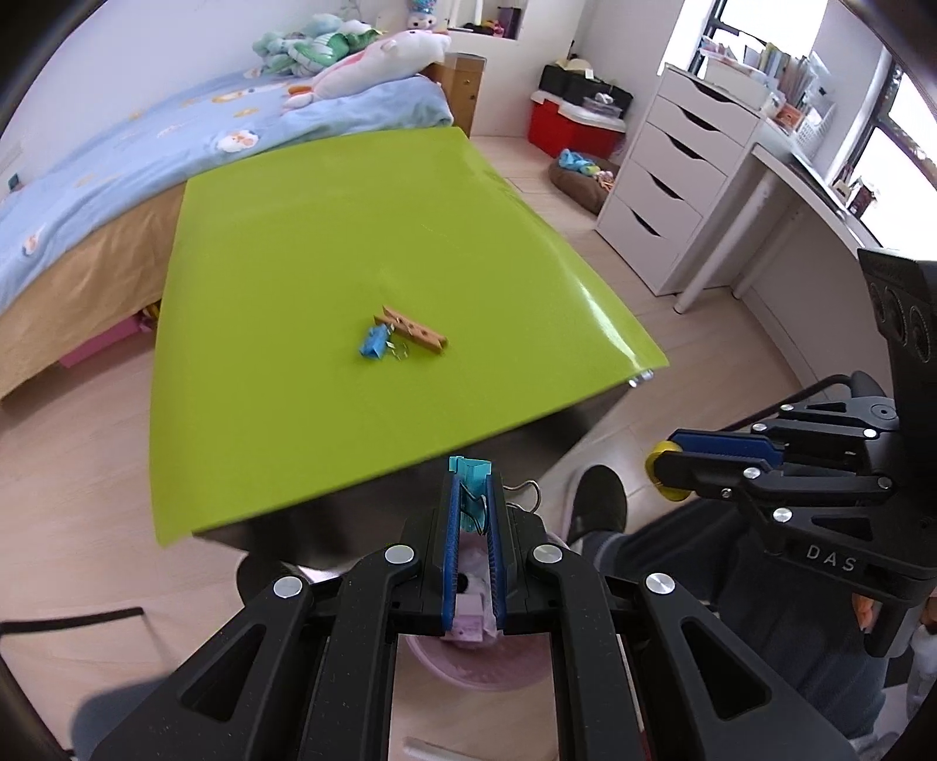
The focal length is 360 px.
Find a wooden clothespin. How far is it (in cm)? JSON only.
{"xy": [416, 331], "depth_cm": 26.6}
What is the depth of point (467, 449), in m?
0.248
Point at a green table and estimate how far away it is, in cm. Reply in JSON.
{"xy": [351, 234], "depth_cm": 33.4}
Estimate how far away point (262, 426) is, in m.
0.219
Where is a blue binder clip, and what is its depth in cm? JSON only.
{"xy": [373, 342], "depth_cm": 25.9}
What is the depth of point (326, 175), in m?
0.395
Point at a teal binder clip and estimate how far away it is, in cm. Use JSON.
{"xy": [468, 471], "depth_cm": 12.2}
